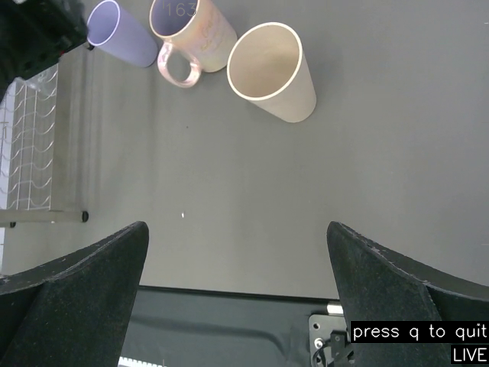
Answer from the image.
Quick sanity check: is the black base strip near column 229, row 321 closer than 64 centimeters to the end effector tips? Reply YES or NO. YES
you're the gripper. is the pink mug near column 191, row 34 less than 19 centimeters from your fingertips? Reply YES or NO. NO
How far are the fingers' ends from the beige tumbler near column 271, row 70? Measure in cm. 30.2 centimeters
